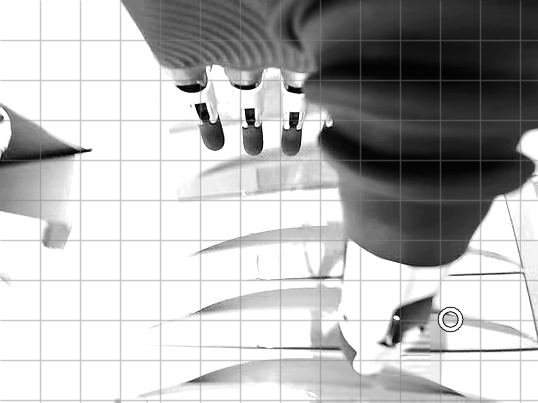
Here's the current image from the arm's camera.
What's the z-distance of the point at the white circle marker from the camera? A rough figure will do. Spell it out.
Twenty-four centimetres
